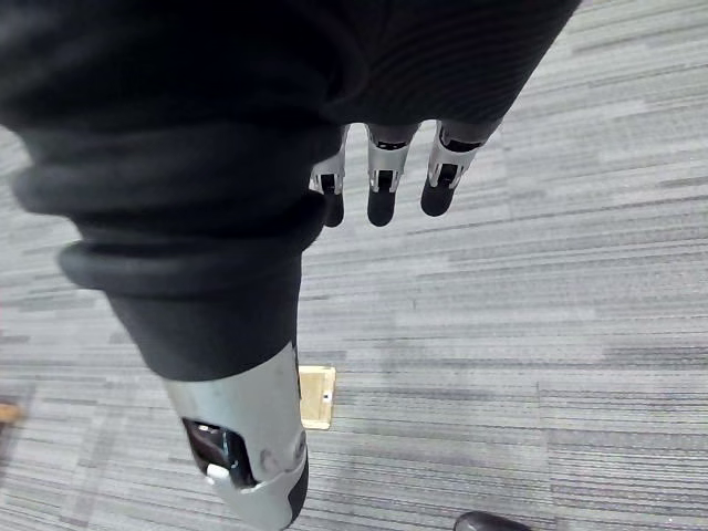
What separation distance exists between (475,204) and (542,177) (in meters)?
0.14

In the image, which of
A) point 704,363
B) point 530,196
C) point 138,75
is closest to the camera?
point 138,75

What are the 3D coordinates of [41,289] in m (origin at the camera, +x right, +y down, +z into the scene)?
(-1.021, 0.042, 1.117)

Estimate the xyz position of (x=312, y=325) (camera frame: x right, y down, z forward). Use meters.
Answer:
(-0.070, 0.105, 0.715)

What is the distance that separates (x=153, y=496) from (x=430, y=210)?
0.83 meters

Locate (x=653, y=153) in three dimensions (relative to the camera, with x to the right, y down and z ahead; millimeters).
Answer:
(575, -231, 618)

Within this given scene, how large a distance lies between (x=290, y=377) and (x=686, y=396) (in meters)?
0.66

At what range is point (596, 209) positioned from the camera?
0.61 m

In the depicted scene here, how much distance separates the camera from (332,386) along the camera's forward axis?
0.65 meters

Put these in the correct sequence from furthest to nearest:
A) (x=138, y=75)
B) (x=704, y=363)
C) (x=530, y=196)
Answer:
(x=530, y=196) > (x=704, y=363) > (x=138, y=75)

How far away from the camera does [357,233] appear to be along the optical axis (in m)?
0.77

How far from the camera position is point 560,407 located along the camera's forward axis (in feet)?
1.71

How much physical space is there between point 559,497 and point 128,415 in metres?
0.87

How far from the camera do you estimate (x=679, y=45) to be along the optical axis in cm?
68.3

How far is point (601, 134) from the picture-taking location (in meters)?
0.67

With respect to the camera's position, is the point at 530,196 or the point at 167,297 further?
the point at 530,196

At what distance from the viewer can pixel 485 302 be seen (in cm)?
61.6

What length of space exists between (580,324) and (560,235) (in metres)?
0.17

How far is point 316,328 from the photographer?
710 mm

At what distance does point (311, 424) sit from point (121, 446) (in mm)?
475

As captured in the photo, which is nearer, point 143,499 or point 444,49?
point 444,49

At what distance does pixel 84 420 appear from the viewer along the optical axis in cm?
82.3

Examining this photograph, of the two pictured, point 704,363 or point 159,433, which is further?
point 159,433
